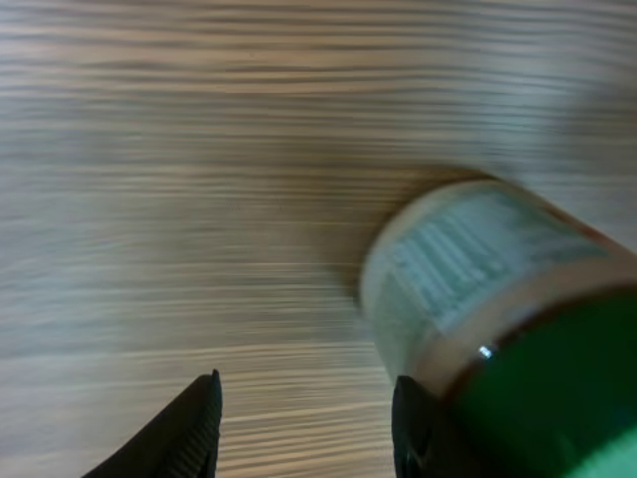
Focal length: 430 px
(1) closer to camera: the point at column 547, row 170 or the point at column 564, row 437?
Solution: point at column 564, row 437
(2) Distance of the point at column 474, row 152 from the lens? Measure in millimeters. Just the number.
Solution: 129
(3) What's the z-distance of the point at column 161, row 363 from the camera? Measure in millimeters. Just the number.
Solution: 145
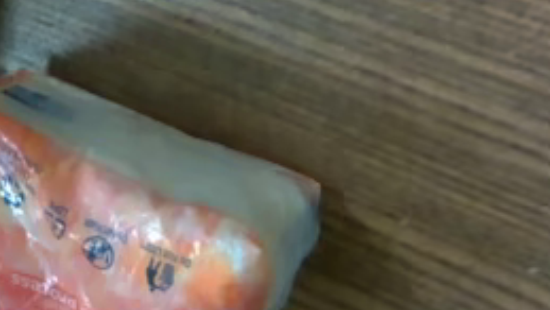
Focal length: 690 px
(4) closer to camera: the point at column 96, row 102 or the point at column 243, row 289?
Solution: point at column 243, row 289
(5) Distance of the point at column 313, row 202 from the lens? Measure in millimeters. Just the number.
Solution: 97
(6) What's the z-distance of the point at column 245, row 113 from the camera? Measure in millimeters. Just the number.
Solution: 103
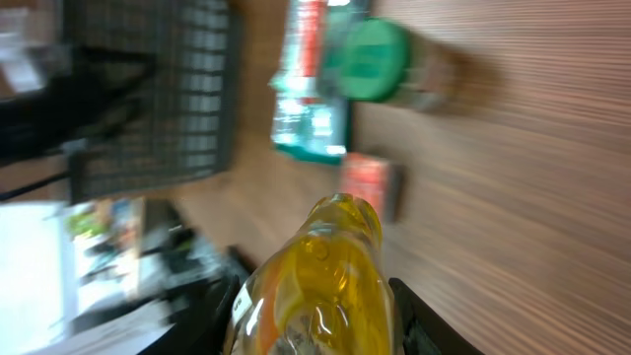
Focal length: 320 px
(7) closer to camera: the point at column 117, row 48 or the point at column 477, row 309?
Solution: point at column 477, row 309
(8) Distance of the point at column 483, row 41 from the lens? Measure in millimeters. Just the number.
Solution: 265
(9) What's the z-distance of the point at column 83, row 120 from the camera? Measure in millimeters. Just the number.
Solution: 305
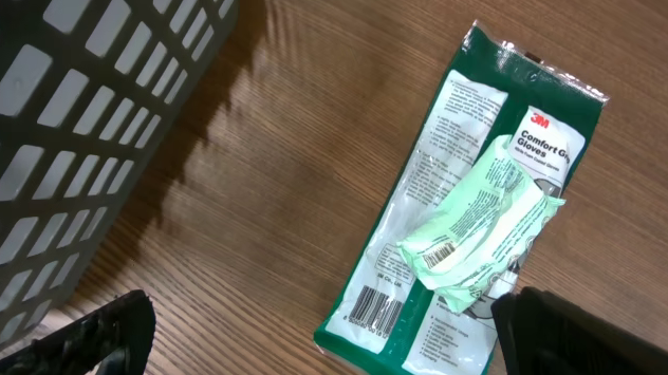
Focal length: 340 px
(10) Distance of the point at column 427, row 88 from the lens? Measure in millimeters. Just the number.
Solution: 298
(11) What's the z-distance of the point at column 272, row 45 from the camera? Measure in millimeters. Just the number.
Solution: 295
